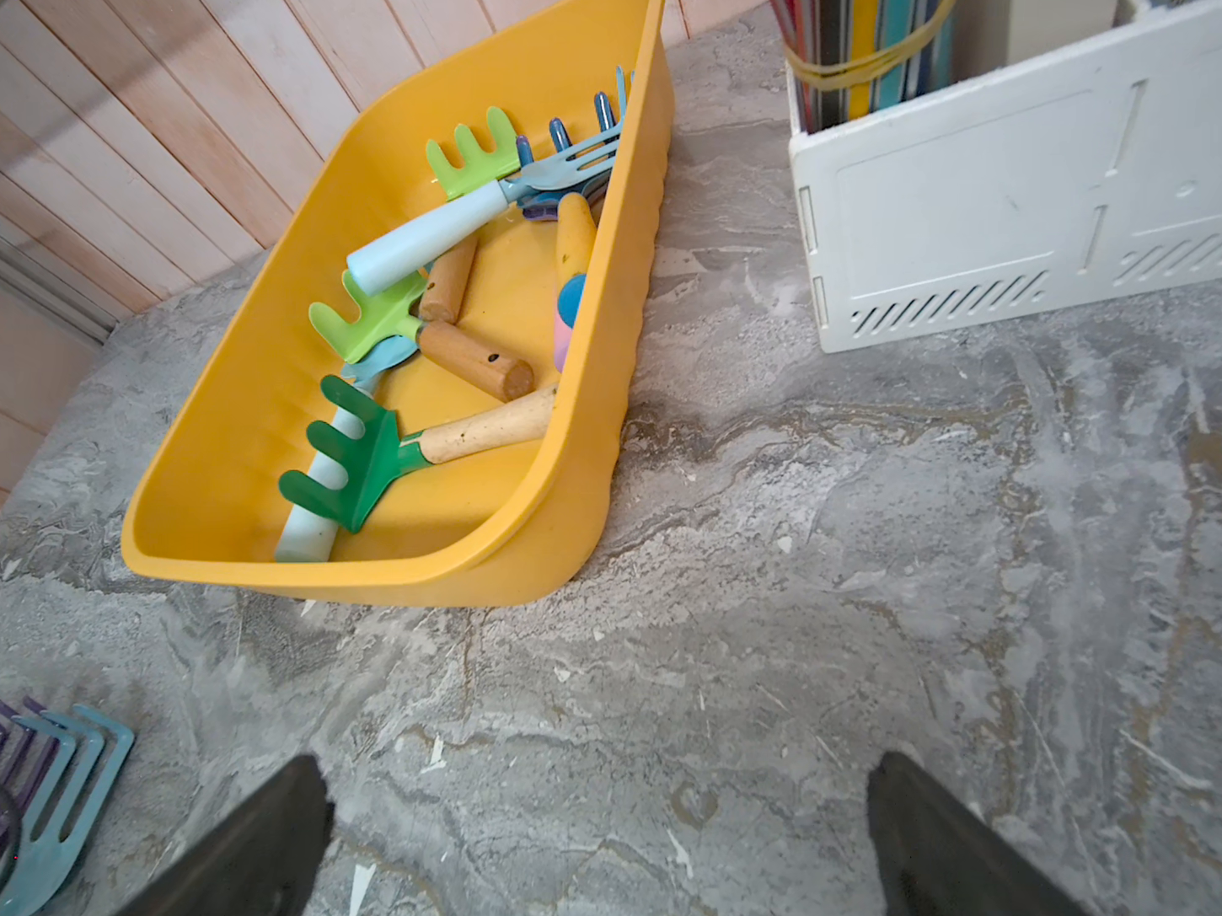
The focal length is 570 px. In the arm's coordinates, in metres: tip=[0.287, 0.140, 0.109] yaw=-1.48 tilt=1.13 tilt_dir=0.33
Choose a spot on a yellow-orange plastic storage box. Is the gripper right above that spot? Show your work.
Yellow-orange plastic storage box: at (479, 559)
Going straight down, the gripper lands at: (751, 835)
Offset right in the image ≈ -0.056 m
Offset up in the image ≈ 0.064 m
Image right, in the arm's axes = (cos(yaw), sin(yaw)) = (cos(-1.48), sin(-1.48)) = (0.091, -0.996)
Image up, in the arm's axes = (-sin(yaw), cos(yaw)) = (0.996, 0.091)
Move = offset right * image right + offset up * image up = -0.056 * (0.091, -0.996) + 0.064 * (0.996, 0.091) = (0.059, 0.062) m
New position = tip + move = (0.287, 0.140) + (0.059, 0.062) = (0.346, 0.202) m
Length of the move = sqrt(0.059^2 + 0.062^2) = 0.086 m
Lined up (within 0.02 m)? 0.086 >= 0.02, so no
